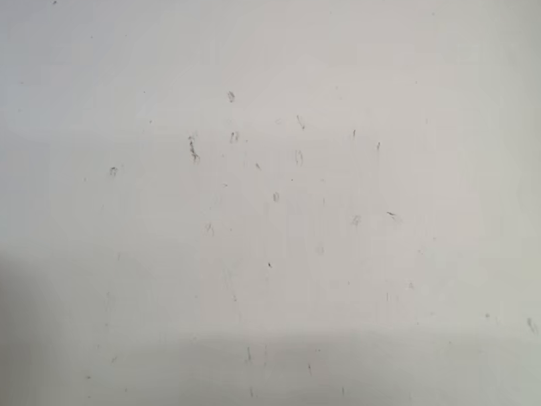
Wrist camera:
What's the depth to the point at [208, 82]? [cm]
30.0 centimeters.
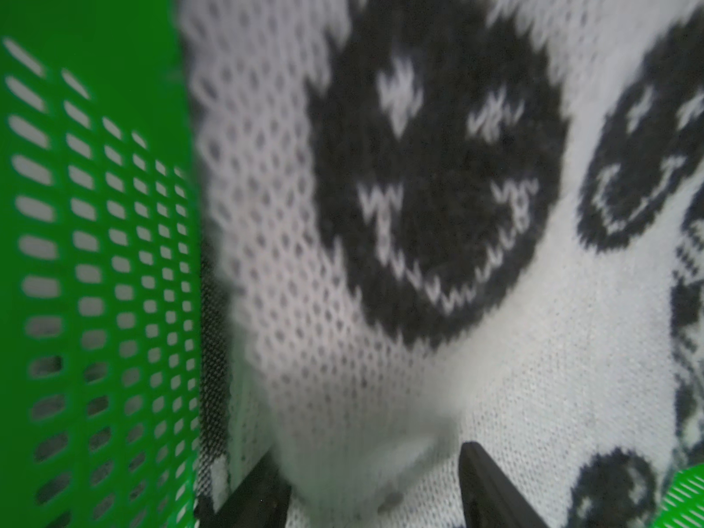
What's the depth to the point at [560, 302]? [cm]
10.3 centimeters.
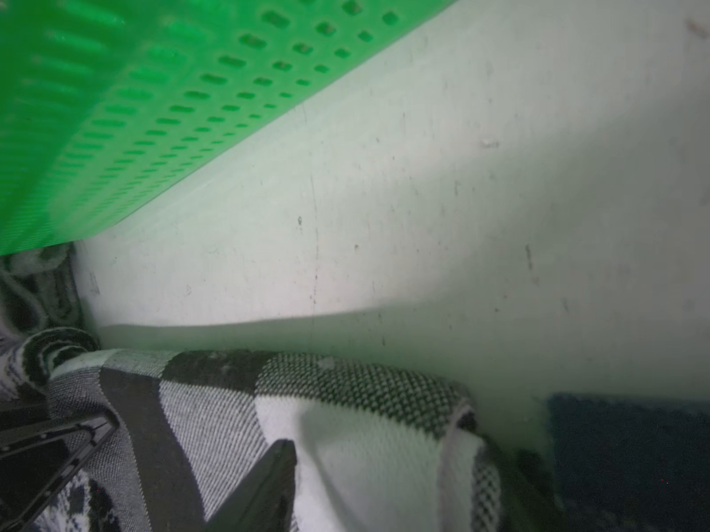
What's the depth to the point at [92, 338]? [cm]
22.8 centimeters.
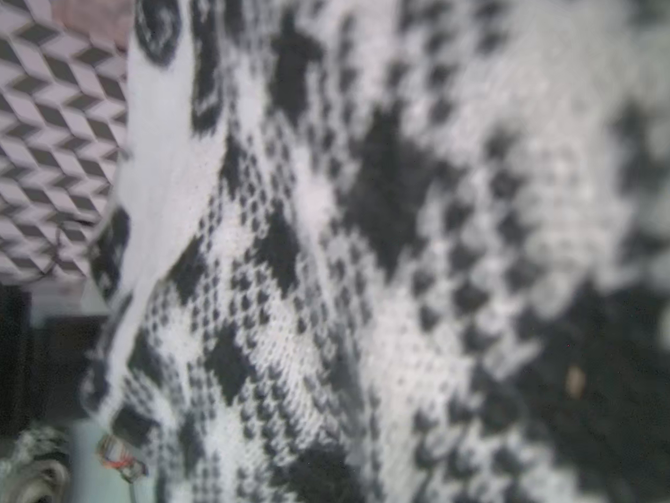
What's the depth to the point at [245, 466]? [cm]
12.8 centimeters.
